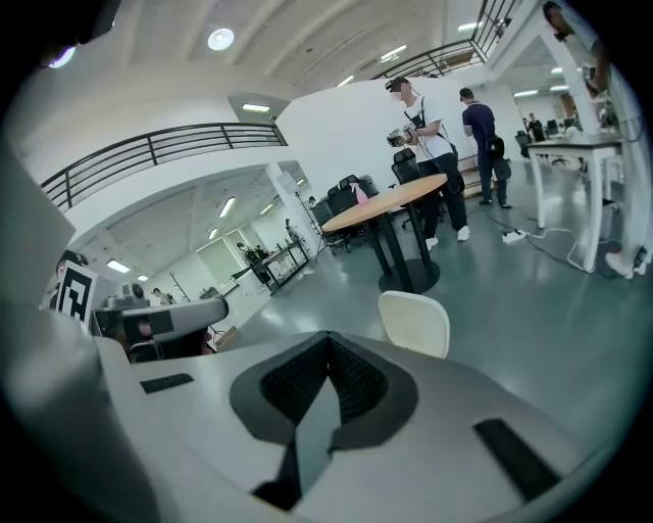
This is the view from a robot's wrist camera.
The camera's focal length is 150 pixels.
Tell me if the raised lid at [414, 323] is beyond 46 centimetres from the camera.
[A] No [B] Yes
-> A
How far is the raised lid at [414, 323] to the surface at [399, 268]?
[A] 130 centimetres [B] 77 centimetres
-> B
The surface at [371, 316] is how far from the surface at [469, 222]?
[A] 165 centimetres [B] 52 centimetres [C] 112 centimetres [D] 76 centimetres
-> A
how far the surface at [337, 276] from the surface at [450, 215]
[A] 31 centimetres [B] 68 centimetres [C] 150 centimetres
-> C
Give me the range from the camera to the surface at [319, 274].
[A] 242 centimetres [B] 89 centimetres [C] 400 centimetres [D] 146 centimetres
-> A
Any idea how far the surface at [319, 274] is from the surface at [402, 267]?
[A] 155 centimetres [B] 293 centimetres
-> A
Which is nearer to us in this shot, the surface at [337, 276] or the surface at [450, 215]?
[A] the surface at [337, 276] [B] the surface at [450, 215]
-> B
Given the surface at [402, 267] and the surface at [469, 222], return the one farther from the camera.
[A] the surface at [469, 222] [B] the surface at [402, 267]
-> A
